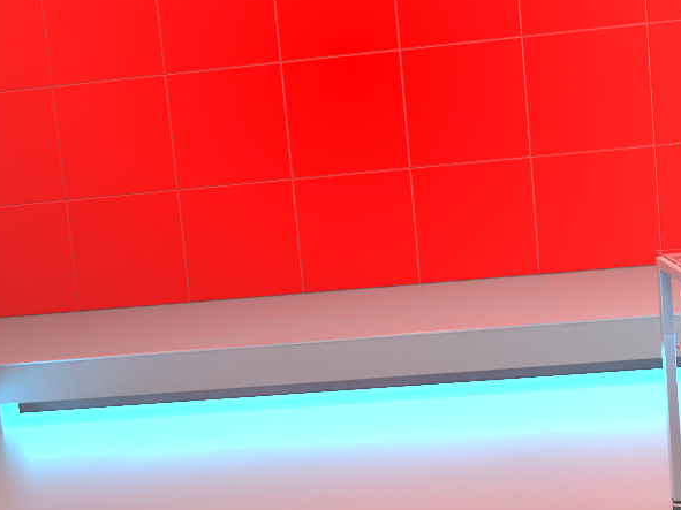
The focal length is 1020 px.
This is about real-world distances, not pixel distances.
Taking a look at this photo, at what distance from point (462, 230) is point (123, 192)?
1463 mm

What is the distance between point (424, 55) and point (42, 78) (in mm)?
1639

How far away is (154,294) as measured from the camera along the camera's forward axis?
4.45 meters

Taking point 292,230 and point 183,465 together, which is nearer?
point 183,465

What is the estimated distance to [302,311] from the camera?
412 cm

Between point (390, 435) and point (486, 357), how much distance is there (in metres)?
0.50

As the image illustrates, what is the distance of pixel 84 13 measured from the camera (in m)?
4.23

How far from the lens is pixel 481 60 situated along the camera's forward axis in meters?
4.26

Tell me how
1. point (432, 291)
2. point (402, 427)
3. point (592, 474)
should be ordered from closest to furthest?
1. point (592, 474)
2. point (402, 427)
3. point (432, 291)

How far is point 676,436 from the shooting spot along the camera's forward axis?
2.58 m

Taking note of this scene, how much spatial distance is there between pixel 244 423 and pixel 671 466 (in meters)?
1.53

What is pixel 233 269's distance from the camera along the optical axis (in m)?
4.43

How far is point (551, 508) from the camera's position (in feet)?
9.16

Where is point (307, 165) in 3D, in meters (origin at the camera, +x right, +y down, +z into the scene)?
(-0.14, -0.38, 4.35)

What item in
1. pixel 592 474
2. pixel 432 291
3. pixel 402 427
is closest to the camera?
pixel 592 474

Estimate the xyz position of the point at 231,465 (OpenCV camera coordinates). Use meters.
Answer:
(-0.35, 0.66, 3.24)

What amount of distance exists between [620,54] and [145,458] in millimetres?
2489

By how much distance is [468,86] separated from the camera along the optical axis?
4282 millimetres

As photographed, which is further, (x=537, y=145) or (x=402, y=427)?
(x=537, y=145)

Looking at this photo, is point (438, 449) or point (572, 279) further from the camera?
point (572, 279)

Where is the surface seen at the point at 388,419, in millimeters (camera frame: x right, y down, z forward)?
(160, 557, 3547)

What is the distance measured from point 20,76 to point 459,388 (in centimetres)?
225

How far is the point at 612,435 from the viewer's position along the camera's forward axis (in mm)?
3259
